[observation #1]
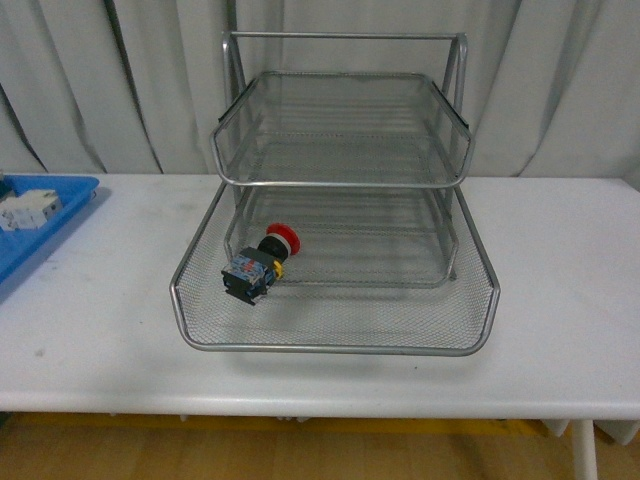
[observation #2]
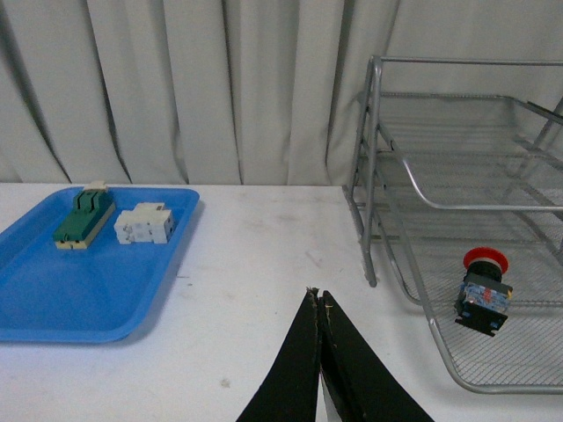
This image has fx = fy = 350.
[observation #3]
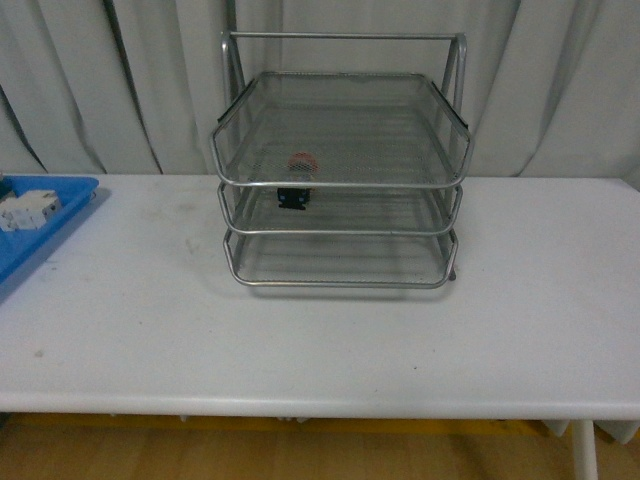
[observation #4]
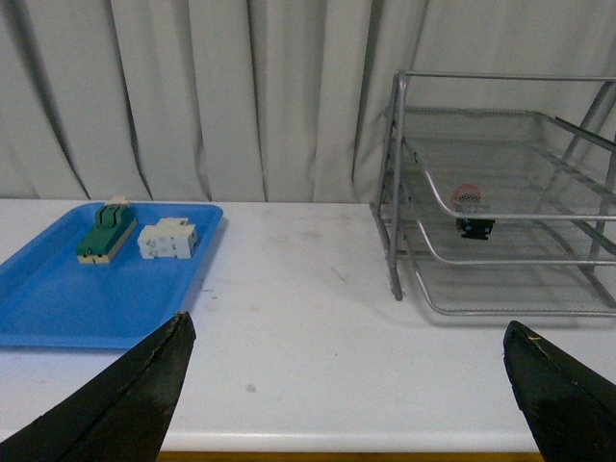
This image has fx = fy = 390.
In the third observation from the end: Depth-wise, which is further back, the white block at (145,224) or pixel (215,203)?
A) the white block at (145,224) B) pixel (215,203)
B

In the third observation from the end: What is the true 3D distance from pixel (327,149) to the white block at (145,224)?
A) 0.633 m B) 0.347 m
B

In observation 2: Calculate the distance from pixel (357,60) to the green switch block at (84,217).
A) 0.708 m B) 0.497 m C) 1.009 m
B

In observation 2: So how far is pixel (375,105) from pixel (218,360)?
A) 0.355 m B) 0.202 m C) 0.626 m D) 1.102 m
A

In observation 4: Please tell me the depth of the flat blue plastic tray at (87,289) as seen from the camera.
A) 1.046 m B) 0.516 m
B

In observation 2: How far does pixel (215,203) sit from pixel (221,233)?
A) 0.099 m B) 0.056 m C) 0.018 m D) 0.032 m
A

